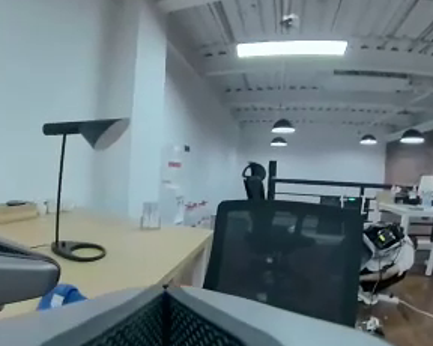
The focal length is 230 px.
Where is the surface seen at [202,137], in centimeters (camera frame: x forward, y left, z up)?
(394.9, 24.2, 62.0)

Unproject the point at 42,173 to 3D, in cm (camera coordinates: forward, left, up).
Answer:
(114.5, 106.2, -0.3)

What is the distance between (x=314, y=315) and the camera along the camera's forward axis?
617 millimetres

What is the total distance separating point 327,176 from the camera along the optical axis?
497.6 cm

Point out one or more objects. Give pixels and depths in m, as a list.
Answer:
- chair (291, 259): 0.702 m

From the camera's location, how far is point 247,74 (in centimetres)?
425.7

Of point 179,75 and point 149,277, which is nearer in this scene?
point 149,277

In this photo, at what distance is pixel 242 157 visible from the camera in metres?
5.380

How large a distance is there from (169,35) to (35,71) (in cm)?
182.0

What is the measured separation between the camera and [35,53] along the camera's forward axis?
997mm

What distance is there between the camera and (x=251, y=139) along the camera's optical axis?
5.328 m

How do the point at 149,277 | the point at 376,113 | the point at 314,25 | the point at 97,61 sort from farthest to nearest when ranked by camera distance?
the point at 376,113 > the point at 314,25 > the point at 97,61 > the point at 149,277

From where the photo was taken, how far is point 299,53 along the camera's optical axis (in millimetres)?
2352

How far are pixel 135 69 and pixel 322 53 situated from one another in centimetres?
199.4

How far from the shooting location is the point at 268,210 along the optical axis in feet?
2.568

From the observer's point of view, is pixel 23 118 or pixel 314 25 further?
pixel 314 25

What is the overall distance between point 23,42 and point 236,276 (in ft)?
5.280

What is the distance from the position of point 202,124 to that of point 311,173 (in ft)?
9.099
